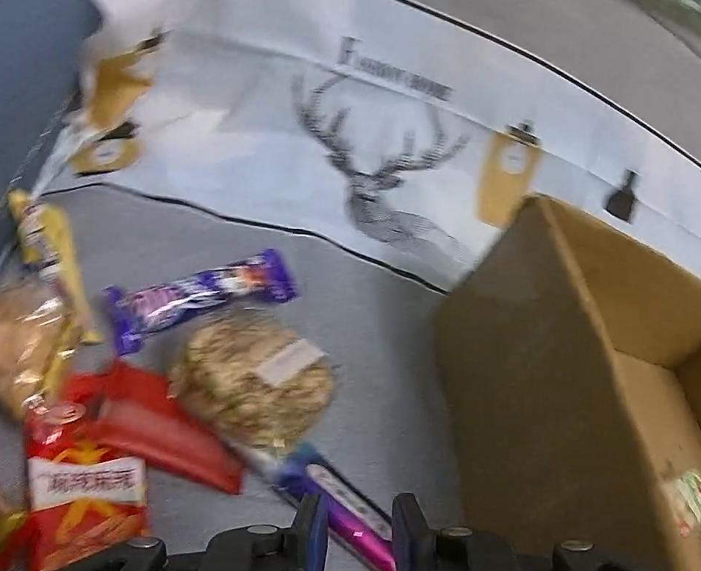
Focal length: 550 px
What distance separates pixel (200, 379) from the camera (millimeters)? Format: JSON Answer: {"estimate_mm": 251}
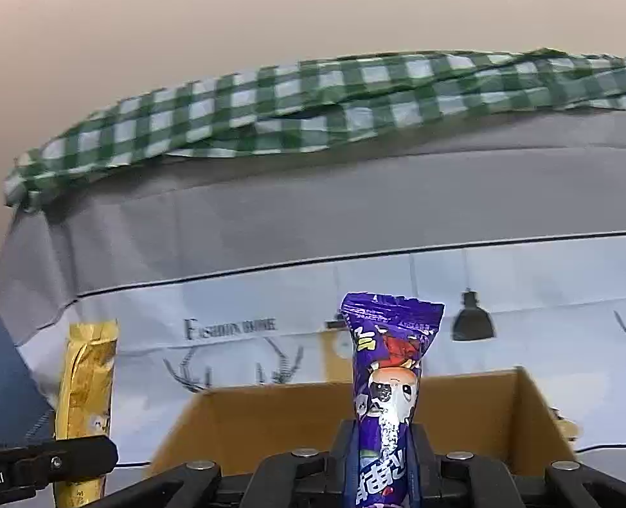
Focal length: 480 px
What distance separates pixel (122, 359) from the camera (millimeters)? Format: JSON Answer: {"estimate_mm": 652}
